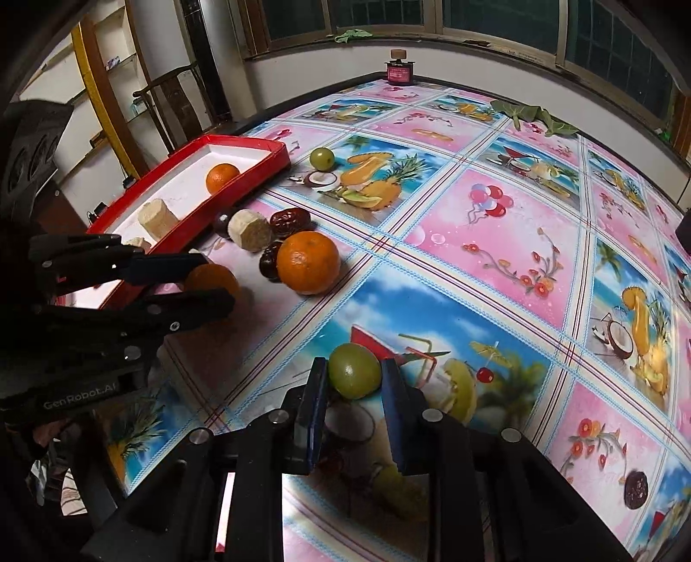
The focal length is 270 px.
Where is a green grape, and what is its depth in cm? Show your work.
Location: (353, 365)
Edges: (341, 345), (366, 395)
Apparent span = √((366 - 341)² + (395 - 345)²) = 56 px
Physical span ≈ 2.6 cm
Distance from the camera = focal length · physical span / apparent span = 270 · 2.6 / 56 = 12.5 cm
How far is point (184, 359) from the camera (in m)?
0.143
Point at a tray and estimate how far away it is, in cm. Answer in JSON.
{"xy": [176, 182], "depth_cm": 27.9}
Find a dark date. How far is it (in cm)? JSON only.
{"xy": [289, 221], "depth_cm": 17.8}
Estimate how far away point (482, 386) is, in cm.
12.1
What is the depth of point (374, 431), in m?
0.115
